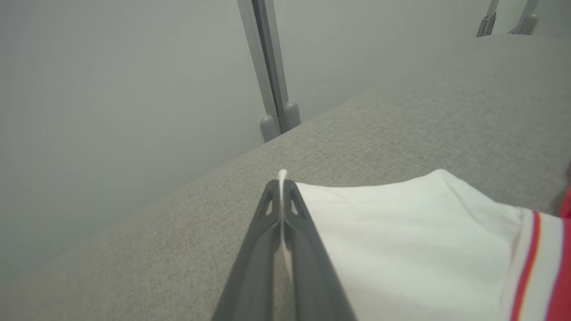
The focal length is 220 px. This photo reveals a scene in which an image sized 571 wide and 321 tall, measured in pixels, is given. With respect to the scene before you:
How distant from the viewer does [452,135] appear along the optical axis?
17.8 cm

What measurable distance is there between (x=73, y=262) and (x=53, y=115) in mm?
281

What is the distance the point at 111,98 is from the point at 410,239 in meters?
0.44

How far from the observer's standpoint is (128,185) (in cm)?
42.9

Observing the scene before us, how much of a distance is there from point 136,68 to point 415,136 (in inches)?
16.07

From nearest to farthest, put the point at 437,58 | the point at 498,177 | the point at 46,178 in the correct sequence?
the point at 498,177 < the point at 437,58 < the point at 46,178

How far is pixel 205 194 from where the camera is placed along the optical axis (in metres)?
0.19

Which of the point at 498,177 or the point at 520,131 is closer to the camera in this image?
the point at 498,177

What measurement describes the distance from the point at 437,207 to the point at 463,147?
0.226ft

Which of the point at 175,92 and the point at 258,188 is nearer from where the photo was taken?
the point at 258,188

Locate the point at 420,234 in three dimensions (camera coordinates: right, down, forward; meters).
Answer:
(0.076, 0.036, 0.122)

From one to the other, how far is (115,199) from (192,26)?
0.36 m

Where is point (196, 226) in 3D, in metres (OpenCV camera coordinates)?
(-0.067, 0.042, 0.163)

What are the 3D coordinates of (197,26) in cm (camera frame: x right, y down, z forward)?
(-15.0, -24.5, 36.4)

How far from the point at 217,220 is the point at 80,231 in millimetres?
443

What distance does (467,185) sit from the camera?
0.14 metres

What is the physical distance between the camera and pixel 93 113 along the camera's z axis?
339mm

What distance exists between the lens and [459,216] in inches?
4.99

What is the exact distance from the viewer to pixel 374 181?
6.20 inches

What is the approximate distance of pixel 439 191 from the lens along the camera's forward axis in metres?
0.14

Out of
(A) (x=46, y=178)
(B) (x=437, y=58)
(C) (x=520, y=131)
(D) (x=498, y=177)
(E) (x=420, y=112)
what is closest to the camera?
(D) (x=498, y=177)

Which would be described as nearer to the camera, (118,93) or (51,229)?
(118,93)

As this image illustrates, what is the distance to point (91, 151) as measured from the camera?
363 millimetres
